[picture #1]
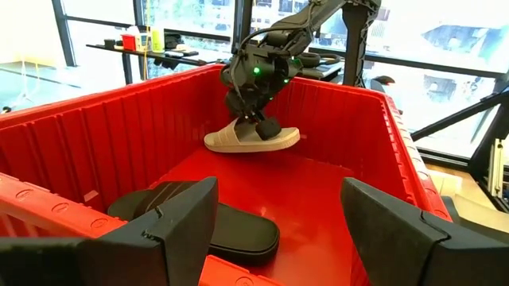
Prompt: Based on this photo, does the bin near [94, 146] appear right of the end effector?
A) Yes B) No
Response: B)

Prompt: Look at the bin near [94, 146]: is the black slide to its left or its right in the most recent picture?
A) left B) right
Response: B)

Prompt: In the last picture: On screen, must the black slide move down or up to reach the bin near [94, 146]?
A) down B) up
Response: B)

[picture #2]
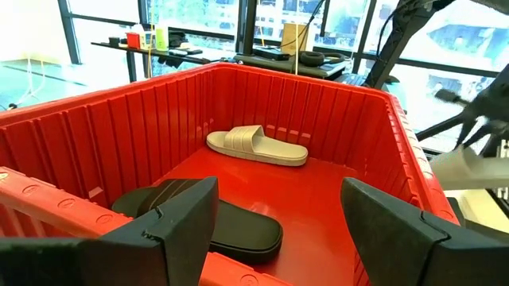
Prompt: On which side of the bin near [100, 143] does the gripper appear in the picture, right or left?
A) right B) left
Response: A)

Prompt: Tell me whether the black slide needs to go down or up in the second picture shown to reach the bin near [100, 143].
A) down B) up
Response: B)

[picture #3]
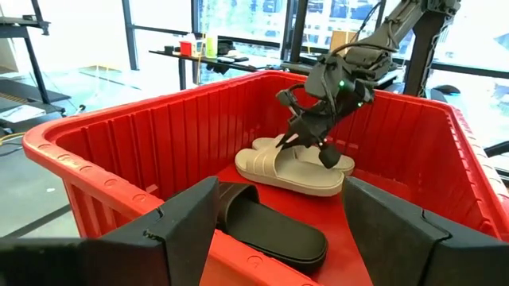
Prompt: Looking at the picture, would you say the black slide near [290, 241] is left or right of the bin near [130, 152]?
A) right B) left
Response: A)

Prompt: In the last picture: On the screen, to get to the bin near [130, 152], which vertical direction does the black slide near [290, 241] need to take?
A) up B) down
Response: A)

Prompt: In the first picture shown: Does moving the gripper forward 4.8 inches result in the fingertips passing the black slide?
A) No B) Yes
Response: A)

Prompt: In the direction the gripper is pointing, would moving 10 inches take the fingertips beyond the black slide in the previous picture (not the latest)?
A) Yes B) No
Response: A)

